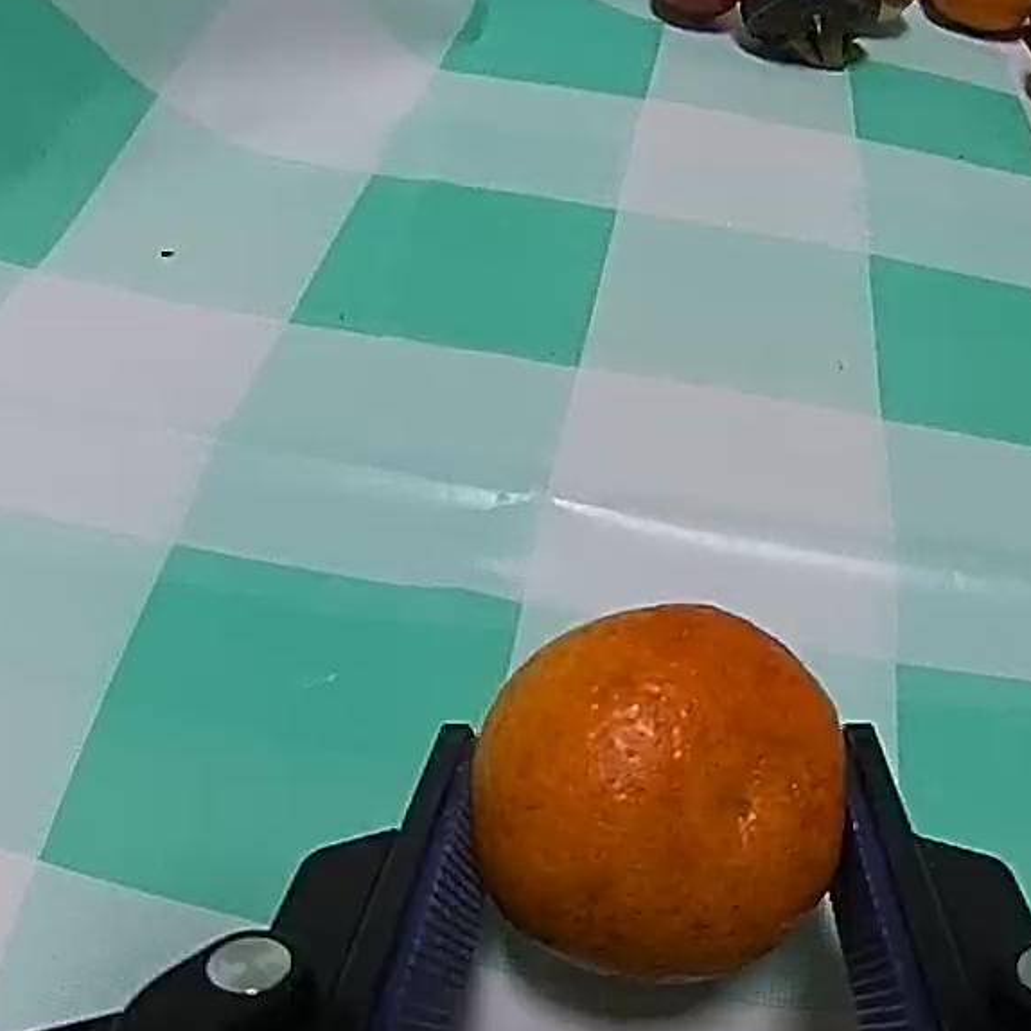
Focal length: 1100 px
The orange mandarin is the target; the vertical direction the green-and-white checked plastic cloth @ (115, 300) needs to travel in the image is down.
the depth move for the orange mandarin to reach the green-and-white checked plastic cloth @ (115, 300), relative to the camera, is farther
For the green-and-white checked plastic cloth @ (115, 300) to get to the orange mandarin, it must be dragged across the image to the right.
